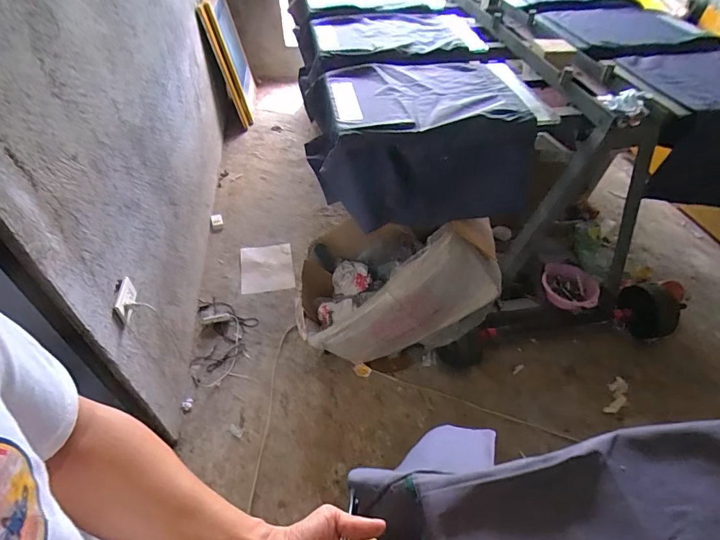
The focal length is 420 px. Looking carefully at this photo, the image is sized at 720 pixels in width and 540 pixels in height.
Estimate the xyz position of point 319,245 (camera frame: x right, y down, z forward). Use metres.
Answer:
(-0.155, -0.096, 1.601)

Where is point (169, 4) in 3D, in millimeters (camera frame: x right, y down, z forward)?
(-741, -1034, 1627)

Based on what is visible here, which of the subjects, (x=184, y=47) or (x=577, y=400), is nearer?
(x=577, y=400)

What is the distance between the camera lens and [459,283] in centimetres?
133.7

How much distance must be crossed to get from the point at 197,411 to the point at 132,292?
0.536 meters

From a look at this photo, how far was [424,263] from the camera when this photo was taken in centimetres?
129.4

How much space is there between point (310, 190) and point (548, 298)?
1.328 metres

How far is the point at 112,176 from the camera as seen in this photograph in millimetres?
1099

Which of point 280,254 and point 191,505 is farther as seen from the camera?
point 280,254

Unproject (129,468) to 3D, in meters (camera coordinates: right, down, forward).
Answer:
(-0.205, 0.177, 0.373)

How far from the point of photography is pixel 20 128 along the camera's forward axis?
0.760 meters

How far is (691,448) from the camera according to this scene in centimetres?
52.3

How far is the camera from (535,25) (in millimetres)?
2158

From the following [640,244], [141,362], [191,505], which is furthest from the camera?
[640,244]

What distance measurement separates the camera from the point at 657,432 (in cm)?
54.1

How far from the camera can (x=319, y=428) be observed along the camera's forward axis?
1.453 meters

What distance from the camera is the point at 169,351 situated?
1.376 meters

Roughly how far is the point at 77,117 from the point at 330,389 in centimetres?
112.6

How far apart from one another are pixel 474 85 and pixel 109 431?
131.3cm

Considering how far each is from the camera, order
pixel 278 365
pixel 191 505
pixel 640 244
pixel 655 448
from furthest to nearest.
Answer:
pixel 640 244, pixel 278 365, pixel 655 448, pixel 191 505

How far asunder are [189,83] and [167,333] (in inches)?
47.71

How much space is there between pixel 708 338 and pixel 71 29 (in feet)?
7.653

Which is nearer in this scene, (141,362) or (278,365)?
(141,362)
